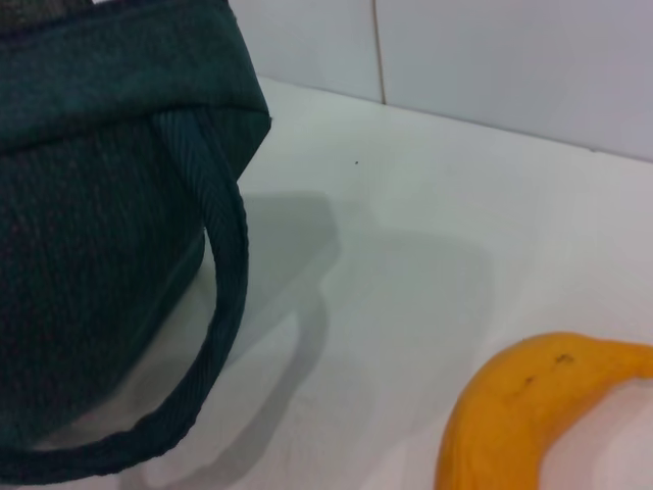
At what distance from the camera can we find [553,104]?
1.175ft

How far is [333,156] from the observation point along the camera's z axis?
1.346 ft

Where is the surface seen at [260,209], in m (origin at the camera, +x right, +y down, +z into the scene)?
(-0.045, -0.023, 0.380)

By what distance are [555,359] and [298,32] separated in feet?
0.987

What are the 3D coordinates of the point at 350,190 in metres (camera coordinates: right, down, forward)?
(0.011, -0.035, 0.382)

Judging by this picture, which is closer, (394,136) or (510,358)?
(510,358)

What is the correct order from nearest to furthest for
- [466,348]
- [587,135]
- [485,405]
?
[485,405] < [466,348] < [587,135]

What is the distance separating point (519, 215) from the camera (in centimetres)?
34.4

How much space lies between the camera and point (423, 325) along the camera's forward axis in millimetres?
295

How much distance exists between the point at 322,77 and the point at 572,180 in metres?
0.191

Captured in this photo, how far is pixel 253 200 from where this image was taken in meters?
0.387

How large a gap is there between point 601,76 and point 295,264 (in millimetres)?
191

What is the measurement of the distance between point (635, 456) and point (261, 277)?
7.60 inches

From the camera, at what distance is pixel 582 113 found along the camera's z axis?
0.353 meters

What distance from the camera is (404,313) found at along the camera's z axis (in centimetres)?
30.2

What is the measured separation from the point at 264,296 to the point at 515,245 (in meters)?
0.135

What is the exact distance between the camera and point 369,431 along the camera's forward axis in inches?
9.99

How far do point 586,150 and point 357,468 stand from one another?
239 mm

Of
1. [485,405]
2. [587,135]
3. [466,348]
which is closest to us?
[485,405]

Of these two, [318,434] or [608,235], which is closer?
[318,434]

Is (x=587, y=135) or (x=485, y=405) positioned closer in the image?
(x=485, y=405)

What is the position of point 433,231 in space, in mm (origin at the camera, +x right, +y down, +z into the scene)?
(56, -9, 344)

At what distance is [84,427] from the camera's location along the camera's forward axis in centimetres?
27.4
